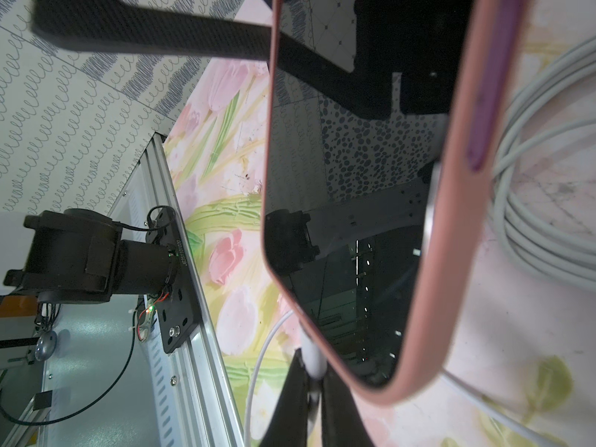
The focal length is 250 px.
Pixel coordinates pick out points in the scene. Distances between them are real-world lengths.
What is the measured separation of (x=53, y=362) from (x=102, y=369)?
296 mm

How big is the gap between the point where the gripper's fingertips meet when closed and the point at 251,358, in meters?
0.174

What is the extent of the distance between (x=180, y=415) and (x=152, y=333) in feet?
0.392

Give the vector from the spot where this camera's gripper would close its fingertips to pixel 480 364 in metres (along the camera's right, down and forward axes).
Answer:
(0.097, 0.025, 0.040)

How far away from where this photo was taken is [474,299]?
144 mm

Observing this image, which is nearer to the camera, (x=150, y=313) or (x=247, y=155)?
(x=247, y=155)

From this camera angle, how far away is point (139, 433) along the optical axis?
334mm

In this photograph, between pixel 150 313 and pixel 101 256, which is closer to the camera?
pixel 101 256

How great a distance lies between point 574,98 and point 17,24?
0.627m

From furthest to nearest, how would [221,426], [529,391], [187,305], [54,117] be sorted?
[54,117], [187,305], [221,426], [529,391]

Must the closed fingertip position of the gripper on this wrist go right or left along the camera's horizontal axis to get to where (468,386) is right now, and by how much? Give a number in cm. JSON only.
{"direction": "right", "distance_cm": 9.1}

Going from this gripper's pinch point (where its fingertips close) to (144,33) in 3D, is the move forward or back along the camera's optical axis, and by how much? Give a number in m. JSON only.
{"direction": "back", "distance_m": 0.024}

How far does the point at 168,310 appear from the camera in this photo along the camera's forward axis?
1.114ft

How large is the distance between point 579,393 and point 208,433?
0.963ft

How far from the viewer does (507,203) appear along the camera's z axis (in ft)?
0.443

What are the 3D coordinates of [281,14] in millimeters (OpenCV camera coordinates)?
(-5, -63, 80)

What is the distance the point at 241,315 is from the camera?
0.266 m

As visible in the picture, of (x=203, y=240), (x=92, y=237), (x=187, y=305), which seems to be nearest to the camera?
(x=92, y=237)

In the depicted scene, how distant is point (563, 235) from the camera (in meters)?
0.118

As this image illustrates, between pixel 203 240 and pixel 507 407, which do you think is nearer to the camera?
pixel 507 407

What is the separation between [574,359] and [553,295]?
0.091 ft

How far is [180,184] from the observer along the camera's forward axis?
41.7 centimetres

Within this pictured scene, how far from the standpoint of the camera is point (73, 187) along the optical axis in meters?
0.545

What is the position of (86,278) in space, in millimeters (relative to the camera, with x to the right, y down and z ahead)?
(-221, 53, 278)

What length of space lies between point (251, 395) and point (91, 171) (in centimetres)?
54.5

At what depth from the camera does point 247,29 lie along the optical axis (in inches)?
3.20

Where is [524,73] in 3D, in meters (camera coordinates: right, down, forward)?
(0.144, -0.089, 0.148)
